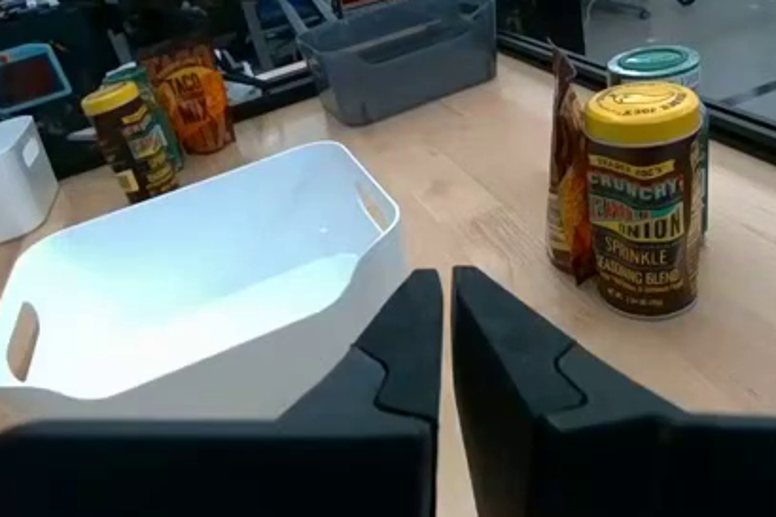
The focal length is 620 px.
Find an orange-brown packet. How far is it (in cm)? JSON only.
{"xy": [566, 228], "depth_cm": 32.5}
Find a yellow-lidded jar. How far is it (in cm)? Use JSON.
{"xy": [642, 118], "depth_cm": 25.8}
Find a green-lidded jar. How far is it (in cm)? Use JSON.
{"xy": [652, 63], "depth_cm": 31.1}
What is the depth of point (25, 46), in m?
2.44
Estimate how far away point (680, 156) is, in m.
0.26
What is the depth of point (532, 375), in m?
0.07
